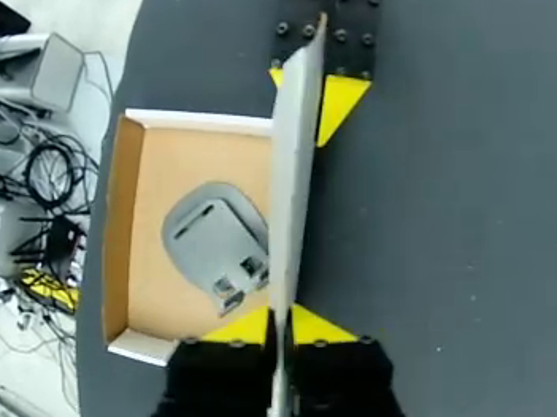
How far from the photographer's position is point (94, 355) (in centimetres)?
28.3

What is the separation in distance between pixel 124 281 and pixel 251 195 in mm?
138

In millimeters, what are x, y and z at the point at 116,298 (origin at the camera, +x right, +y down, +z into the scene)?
(-140, 81, 259)

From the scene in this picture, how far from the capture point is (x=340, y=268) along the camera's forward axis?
0.888ft

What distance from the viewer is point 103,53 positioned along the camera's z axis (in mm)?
961

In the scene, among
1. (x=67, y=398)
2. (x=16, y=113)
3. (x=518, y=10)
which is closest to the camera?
(x=518, y=10)

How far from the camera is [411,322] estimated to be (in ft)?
0.885

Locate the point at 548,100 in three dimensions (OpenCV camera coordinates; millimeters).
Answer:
(294, -109, 258)

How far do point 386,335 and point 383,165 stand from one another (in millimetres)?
150

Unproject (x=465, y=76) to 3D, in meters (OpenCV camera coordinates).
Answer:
(0.179, -0.121, 0.262)

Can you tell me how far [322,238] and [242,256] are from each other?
67mm

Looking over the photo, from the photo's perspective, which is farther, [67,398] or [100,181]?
[67,398]

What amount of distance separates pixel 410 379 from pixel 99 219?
0.330 meters

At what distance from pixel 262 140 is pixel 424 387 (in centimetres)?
28.1

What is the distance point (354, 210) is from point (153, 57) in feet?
0.751

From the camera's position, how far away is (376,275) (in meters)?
0.270

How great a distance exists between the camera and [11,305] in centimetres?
106.4

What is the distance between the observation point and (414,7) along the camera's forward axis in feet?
0.856

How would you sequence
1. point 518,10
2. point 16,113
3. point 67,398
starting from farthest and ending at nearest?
point 67,398 > point 16,113 > point 518,10

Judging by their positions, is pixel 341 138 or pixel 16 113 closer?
pixel 341 138

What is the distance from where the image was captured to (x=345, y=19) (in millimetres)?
128

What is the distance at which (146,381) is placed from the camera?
281 millimetres

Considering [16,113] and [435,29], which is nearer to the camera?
[435,29]
